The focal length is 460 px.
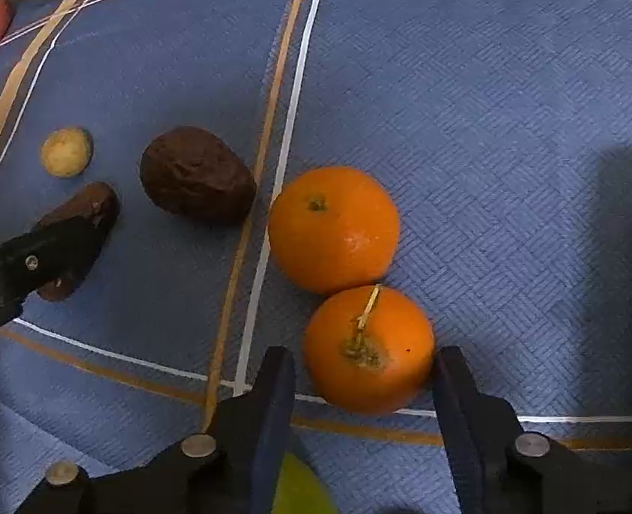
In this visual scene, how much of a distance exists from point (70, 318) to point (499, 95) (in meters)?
0.191

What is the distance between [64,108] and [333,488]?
0.776ft

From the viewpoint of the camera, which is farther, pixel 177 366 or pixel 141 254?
pixel 141 254

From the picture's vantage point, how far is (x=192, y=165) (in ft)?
0.487

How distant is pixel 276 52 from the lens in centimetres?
18.7

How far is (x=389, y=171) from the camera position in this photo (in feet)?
0.499

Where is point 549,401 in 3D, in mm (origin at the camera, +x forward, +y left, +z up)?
(114, -65, -42)

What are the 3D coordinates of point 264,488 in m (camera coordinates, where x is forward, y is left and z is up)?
(0.079, 0.010, -0.044)

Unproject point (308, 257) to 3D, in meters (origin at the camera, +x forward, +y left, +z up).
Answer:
(0.125, 0.002, 0.000)

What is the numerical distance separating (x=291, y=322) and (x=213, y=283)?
33mm

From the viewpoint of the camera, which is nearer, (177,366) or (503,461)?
(503,461)

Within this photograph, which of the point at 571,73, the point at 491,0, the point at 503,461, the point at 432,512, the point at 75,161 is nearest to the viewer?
the point at 503,461

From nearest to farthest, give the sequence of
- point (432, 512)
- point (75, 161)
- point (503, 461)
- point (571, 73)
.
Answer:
1. point (503, 461)
2. point (432, 512)
3. point (571, 73)
4. point (75, 161)

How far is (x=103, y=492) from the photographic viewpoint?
7.0 cm

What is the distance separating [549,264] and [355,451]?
0.081 m

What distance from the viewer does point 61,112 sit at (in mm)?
225

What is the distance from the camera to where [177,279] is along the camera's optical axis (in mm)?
164

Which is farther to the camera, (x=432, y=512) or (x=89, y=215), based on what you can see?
(x=89, y=215)

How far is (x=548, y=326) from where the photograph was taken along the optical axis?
121 millimetres

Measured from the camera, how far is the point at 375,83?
0.165 meters

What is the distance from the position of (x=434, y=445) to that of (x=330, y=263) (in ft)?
0.196

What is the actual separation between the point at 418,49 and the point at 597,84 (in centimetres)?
7.2

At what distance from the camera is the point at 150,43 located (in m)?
0.220
